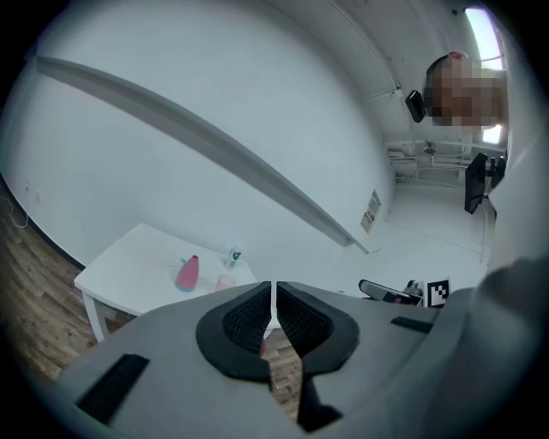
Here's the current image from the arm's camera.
measured depth of the surface at x=171, y=143: 61.8 cm
the surface at x=206, y=138 camera distance: 71.2 cm
more remote of the surface at x=347, y=180 and the surface at x=294, y=299: The surface at x=347, y=180
the surface at x=209, y=225 depth: 85.8 cm
the surface at x=356, y=212 depth: 140.6 cm
